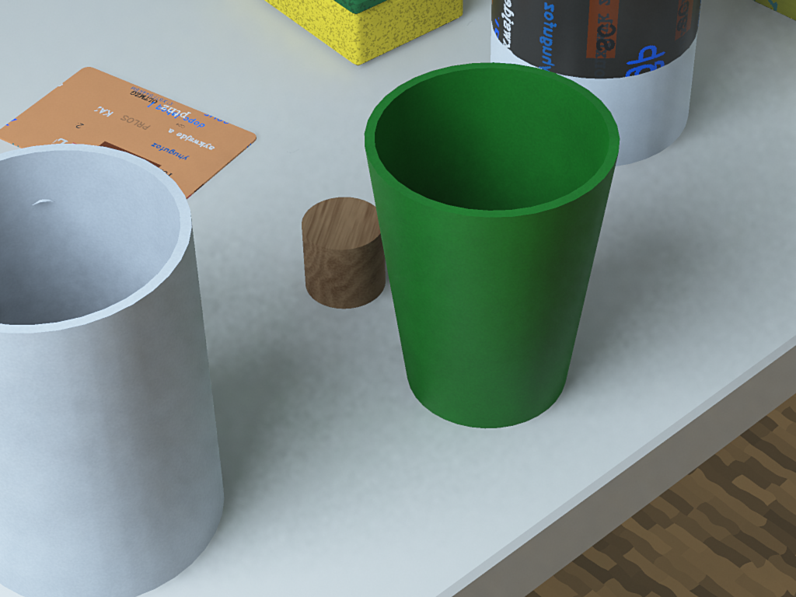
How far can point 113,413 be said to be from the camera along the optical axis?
0.488 m

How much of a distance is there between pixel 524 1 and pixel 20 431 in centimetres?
25.7

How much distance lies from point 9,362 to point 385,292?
0.190 meters

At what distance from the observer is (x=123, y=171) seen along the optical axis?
0.517m

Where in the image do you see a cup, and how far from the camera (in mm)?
[483,267], 528 mm

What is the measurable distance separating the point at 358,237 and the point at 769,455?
860 millimetres

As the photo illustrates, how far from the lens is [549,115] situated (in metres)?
0.568

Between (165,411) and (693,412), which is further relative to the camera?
(693,412)

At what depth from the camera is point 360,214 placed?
24.54 inches

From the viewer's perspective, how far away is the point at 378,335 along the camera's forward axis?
61.7 cm

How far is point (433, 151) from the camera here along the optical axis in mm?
576

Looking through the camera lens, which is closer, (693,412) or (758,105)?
(693,412)

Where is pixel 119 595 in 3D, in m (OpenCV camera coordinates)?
(-0.080, 0.086, 0.534)

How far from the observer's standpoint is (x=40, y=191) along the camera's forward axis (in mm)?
526

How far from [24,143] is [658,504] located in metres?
0.784

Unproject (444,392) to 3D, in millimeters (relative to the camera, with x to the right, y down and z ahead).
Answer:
(14, 29, 577)

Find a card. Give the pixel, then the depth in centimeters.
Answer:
(131,127), 70.4 centimeters

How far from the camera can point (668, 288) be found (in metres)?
0.633

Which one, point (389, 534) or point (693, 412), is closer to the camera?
point (389, 534)
